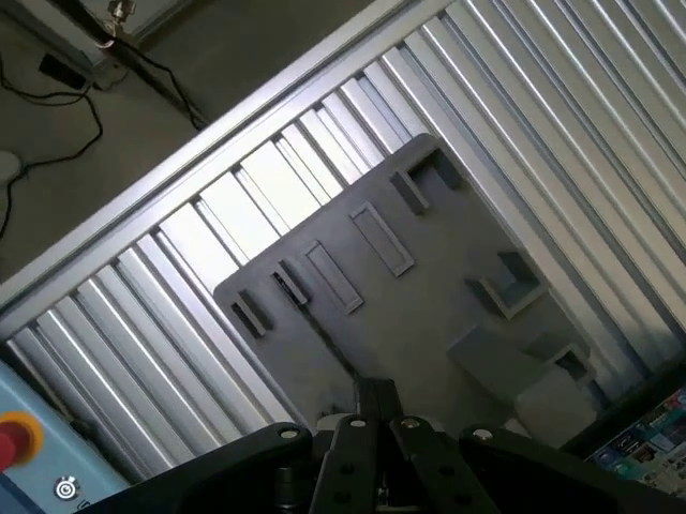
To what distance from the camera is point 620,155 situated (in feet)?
1.08

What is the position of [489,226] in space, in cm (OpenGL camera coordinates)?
(11.2, 2.7, -32.0)

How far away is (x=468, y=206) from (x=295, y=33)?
3.476 ft

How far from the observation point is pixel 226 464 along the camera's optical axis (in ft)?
0.29

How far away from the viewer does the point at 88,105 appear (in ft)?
3.99

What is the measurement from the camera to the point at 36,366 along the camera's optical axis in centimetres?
32.6

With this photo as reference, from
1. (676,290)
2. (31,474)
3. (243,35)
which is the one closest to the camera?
(31,474)

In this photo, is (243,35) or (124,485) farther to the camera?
(243,35)

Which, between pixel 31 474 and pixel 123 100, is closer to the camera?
pixel 31 474

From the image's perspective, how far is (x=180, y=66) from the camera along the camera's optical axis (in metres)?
1.18

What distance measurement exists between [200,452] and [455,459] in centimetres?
29.3

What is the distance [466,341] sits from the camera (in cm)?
30.9

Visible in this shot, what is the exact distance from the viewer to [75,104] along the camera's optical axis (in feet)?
4.00

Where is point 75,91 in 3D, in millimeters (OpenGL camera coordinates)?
(-778, 498, -1218)

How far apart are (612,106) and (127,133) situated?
124.2cm

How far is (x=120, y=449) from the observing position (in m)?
0.33

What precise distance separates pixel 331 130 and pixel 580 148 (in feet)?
0.64
